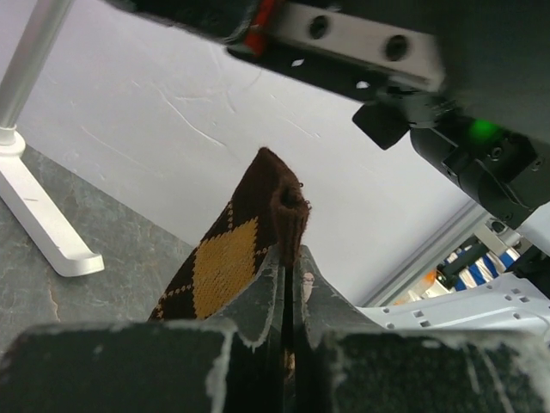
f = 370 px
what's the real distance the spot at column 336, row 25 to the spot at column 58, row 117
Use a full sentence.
In the real scene, the spot at column 336, row 25 and the spot at column 58, row 117 are separated by 50.8 cm, point to point.
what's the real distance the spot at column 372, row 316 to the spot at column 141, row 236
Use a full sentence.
In the real scene, the spot at column 372, row 316 and the spot at column 141, row 236 are separated by 30.8 cm, point to point.
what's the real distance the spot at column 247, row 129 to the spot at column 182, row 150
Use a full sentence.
In the real scene, the spot at column 247, row 129 and the spot at column 182, row 150 are separated by 9.4 cm, point to point.
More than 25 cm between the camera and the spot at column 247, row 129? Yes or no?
Yes.
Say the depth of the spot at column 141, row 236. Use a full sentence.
The z-distance from the camera to the spot at column 141, row 236 is 48.2 cm.
